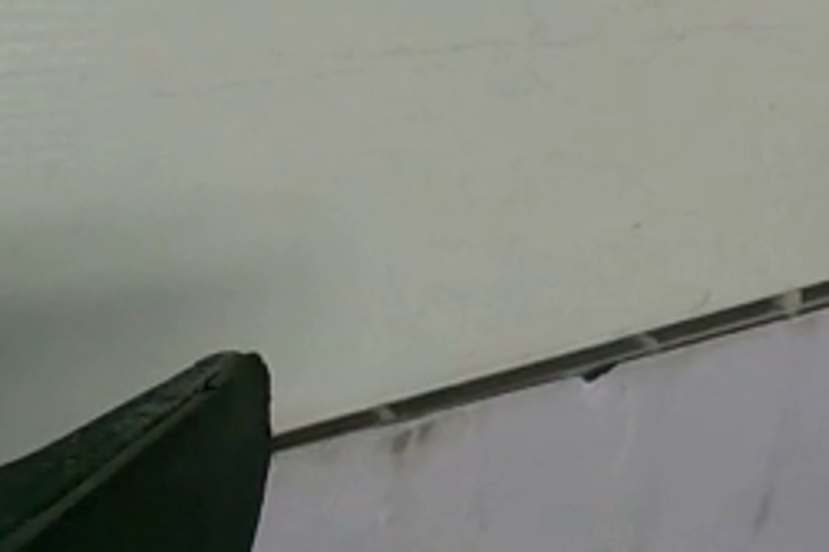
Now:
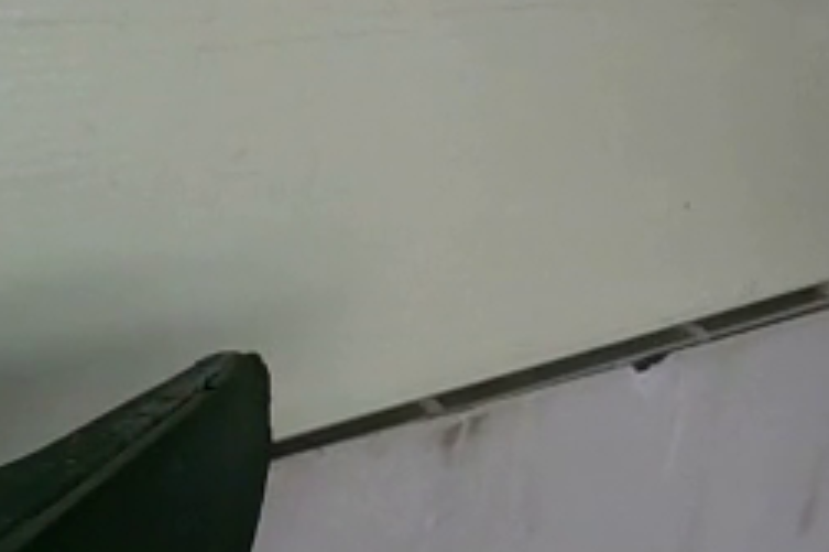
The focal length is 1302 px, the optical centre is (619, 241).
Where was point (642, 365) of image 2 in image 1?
[590, 375]
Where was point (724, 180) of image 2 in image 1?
[675, 199]
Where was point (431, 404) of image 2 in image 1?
[384, 413]
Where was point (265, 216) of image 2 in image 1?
[220, 241]
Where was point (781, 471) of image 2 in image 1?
[734, 472]
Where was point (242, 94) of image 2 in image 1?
[197, 130]
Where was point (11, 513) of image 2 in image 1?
on the gripper
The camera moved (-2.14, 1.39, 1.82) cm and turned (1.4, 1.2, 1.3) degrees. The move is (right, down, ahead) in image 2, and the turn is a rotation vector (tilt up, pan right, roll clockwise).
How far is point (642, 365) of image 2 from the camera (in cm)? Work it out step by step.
In image 1: (590, 375)
Lens distortion: small
Corrected for the turn = (590, 375) rotated by (-1.4, -1.2, -1.3) degrees = (566, 408)
Disparity in x = 566 - 642 = -76 px
Pixels from centre = 566 - 619 = -53 px
Depth = (focal length * move right - pixels from centre * move ahead) / disparity = (1302 * (-2.14) - (-53) * 1.82) / (-76) = (-2786.28 - (-96.46)) / (-76) = -2689.82 / (-76) = 35.4 cm
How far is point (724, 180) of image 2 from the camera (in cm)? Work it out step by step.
In image 1: (675, 199)
Lens distortion: small
Corrected for the turn = (675, 199) rotated by (-1.4, -1.2, -1.3) degrees = (647, 230)
Disparity in x = 647 - 724 = -77 px
Pixels from centre = 647 - 619 = 28 px
Depth = (focal length * move right - pixels from centre * move ahead) / disparity = (1302 * (-2.14) - 28 * 1.82) / (-77) = (-2786.28 - 50.96) / (-77) = -2837.24 / (-77) = 36.8 cm
